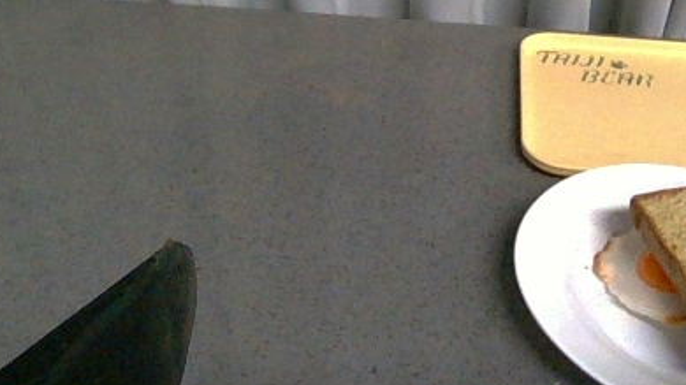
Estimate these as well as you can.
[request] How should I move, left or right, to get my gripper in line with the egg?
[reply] right
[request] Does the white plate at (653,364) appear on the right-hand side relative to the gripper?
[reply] Yes.
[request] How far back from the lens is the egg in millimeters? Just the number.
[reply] 423
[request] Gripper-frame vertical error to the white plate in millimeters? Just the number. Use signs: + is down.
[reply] +231
